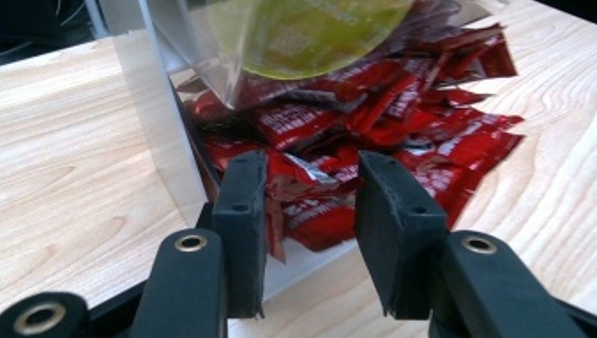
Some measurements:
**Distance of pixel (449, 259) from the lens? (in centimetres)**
7.0

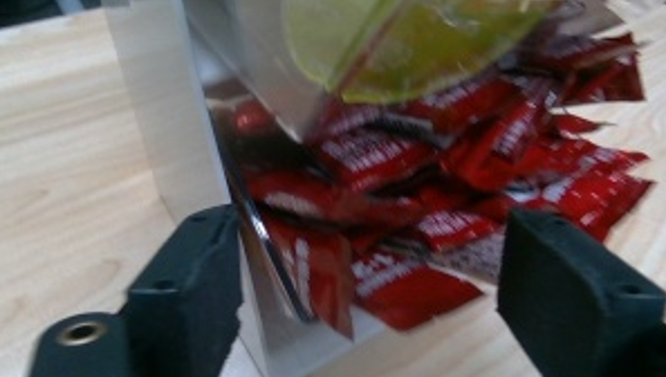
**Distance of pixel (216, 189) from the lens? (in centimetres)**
13.8

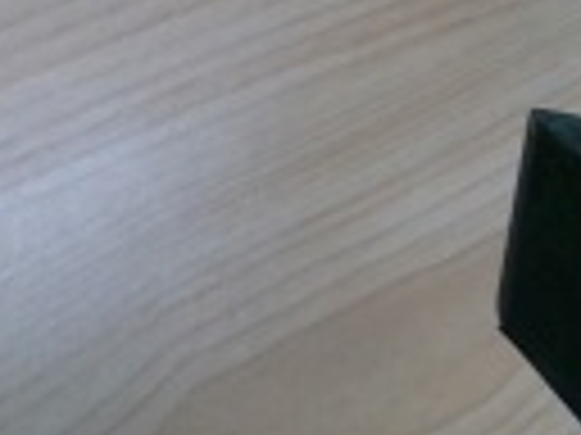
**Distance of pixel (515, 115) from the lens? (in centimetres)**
20.1

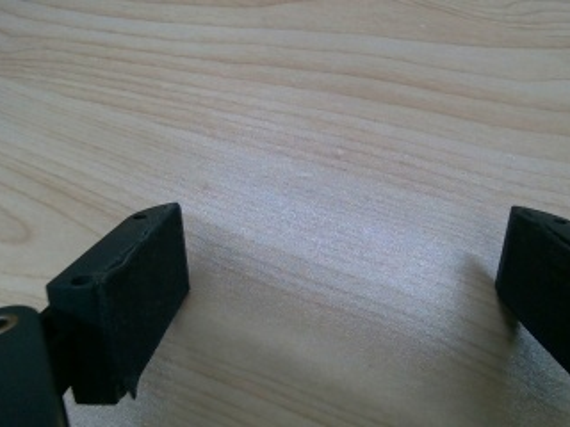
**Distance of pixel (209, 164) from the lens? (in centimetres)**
12.0

